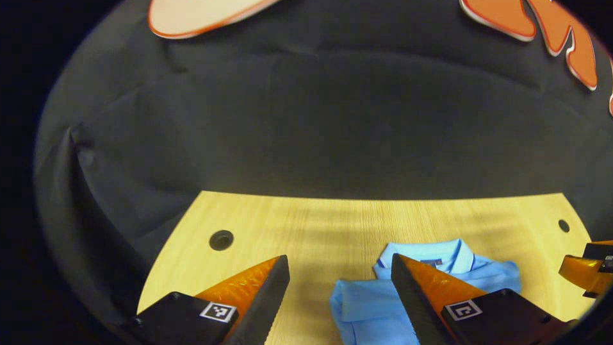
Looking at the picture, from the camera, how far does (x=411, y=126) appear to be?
0.884 ft

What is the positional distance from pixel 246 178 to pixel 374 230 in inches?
11.20

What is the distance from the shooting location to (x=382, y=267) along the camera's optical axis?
0.298m

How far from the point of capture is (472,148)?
275 mm

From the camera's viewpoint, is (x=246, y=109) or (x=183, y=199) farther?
(x=183, y=199)

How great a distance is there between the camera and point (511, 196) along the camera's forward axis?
0.346 meters

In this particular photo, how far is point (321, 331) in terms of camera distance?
0.221 meters

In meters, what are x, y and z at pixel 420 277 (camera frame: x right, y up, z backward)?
(0.065, -0.071, -0.093)

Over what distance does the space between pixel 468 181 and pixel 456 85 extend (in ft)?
0.801

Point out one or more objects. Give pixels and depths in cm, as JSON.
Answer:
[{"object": "shirt", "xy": [378, 319], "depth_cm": 21.6}]

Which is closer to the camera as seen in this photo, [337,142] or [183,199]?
[337,142]

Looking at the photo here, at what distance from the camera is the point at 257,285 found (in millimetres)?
99

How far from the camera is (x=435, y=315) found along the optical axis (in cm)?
5.5

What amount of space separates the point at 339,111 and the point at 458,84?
0.181 meters

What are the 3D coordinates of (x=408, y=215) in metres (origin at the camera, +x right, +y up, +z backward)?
(0.213, -0.104, -0.386)

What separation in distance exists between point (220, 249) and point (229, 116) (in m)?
0.288

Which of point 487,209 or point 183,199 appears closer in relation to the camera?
point 487,209

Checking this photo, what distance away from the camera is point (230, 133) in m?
0.328
